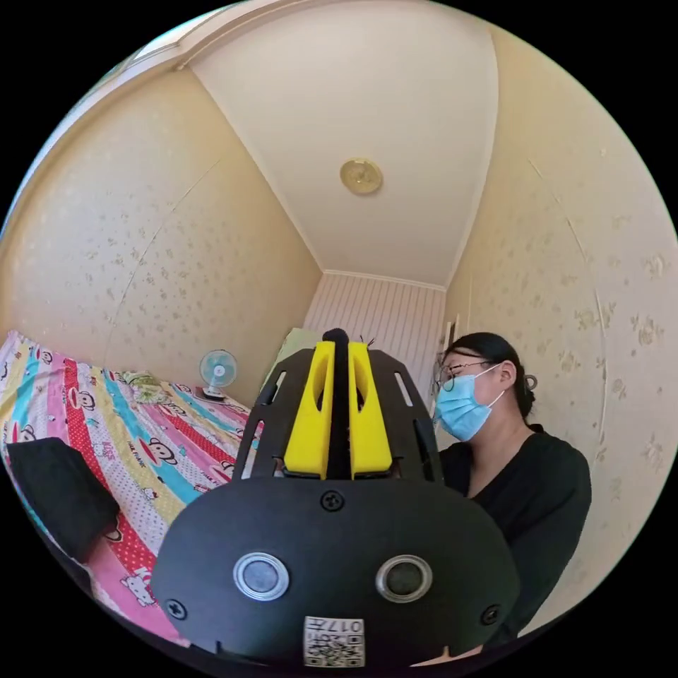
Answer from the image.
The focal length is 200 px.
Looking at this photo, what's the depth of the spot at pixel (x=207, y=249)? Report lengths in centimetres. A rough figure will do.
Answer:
The depth is 188 centimetres.
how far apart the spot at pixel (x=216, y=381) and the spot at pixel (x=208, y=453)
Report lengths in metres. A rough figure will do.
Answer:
About 1.25 metres apart.
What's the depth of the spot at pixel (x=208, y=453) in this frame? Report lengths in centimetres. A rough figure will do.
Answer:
The spot at pixel (x=208, y=453) sits about 105 centimetres away.
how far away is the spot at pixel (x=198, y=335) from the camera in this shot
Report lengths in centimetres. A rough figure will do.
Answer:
The spot at pixel (x=198, y=335) sits about 208 centimetres away.
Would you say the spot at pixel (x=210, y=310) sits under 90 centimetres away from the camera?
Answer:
No.
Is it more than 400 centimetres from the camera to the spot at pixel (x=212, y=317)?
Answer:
No.
